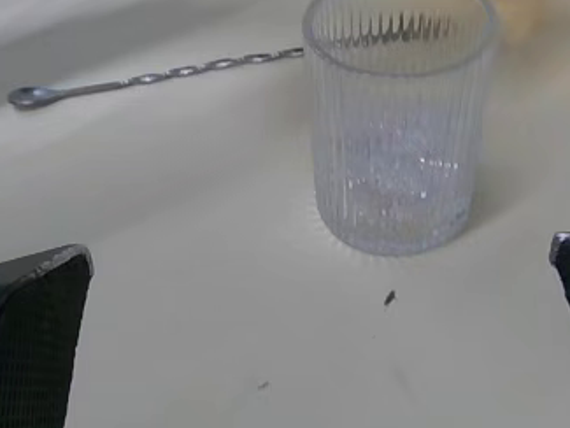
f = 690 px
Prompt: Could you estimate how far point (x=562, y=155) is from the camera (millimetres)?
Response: The camera is 319 millimetres from point (x=562, y=155).

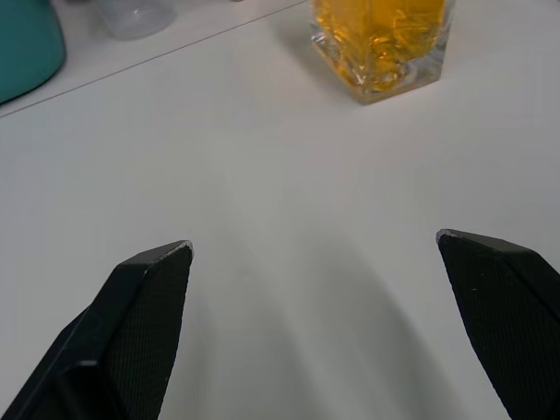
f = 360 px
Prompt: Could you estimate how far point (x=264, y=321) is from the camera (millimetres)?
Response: The camera is 141 millimetres from point (x=264, y=321).

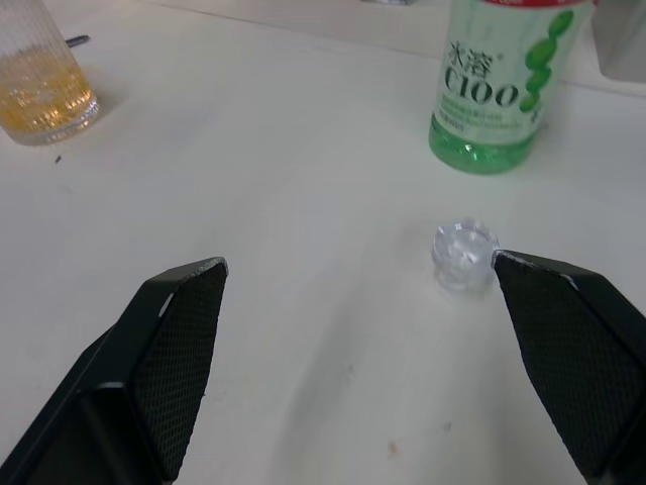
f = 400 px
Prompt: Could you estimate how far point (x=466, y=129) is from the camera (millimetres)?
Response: The camera is 224 millimetres from point (x=466, y=129).

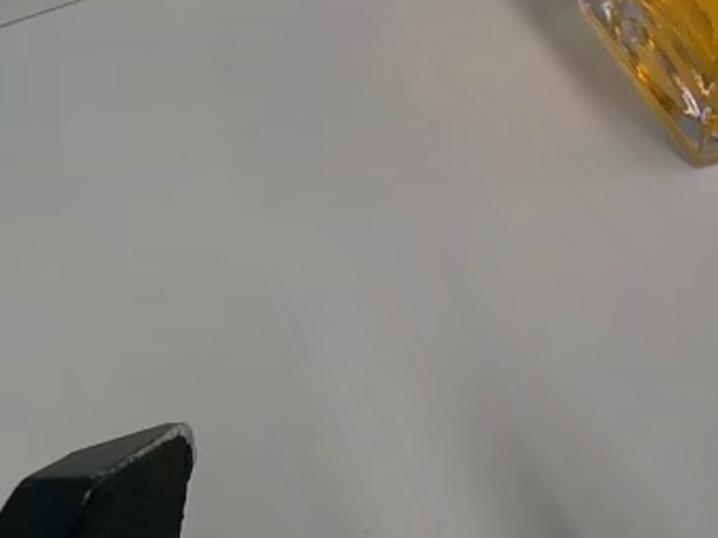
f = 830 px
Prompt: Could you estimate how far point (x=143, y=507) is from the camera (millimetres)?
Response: The camera is 82 millimetres from point (x=143, y=507).

